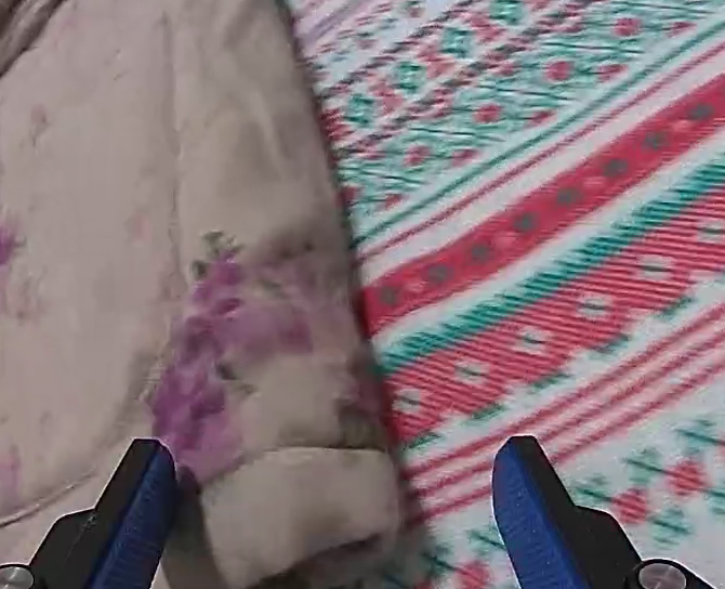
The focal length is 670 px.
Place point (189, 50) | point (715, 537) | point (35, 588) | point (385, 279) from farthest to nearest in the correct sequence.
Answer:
point (189, 50)
point (385, 279)
point (715, 537)
point (35, 588)

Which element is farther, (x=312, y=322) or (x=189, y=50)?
(x=189, y=50)

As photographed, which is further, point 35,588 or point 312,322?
point 312,322

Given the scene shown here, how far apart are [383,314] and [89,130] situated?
0.495ft

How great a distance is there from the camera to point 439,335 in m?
0.140

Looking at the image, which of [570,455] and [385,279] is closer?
[570,455]

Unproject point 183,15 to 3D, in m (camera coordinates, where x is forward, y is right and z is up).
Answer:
(0.226, -0.067, 0.104)

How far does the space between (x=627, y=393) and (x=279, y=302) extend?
7.3 centimetres

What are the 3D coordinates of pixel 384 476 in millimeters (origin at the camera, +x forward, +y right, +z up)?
(119, 4, -33)

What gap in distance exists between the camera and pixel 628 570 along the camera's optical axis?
7.8cm

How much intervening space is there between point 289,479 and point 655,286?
7.8 cm

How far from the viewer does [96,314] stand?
0.577 ft

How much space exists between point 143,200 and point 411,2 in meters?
0.105

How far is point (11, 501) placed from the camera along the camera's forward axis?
0.167 meters

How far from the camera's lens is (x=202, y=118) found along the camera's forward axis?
0.598ft

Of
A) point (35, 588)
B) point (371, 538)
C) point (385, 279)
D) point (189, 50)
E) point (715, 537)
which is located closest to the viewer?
point (35, 588)

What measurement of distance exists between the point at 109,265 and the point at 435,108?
10.2 centimetres

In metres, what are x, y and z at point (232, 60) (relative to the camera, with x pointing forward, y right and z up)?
(0.193, -0.040, 0.072)

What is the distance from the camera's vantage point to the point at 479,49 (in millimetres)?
172

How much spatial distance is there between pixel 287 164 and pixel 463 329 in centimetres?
6.4

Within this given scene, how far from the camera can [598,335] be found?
122 mm

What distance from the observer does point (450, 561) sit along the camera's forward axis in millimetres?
117

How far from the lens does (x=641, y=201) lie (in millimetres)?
128
